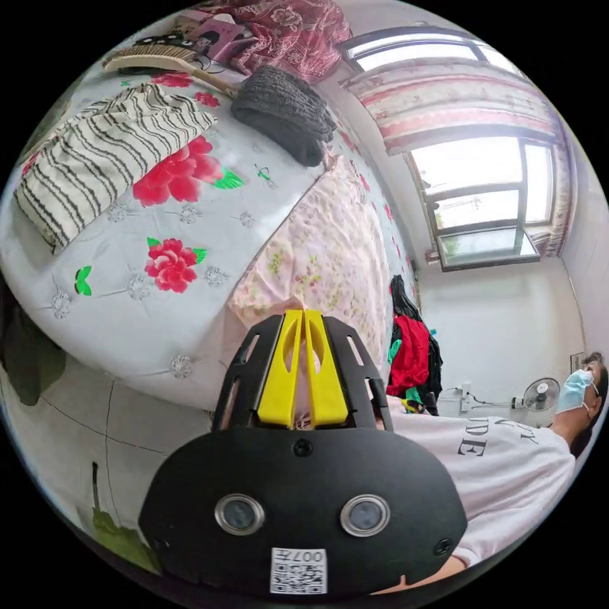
**At what distance from the camera does the spot at (371, 203) appear?**
0.958 meters

**At what distance from the camera does the spot at (205, 263) appear?**
0.231 meters

**At what distance from the camera does the spot at (414, 311) appear?**
1.026 meters

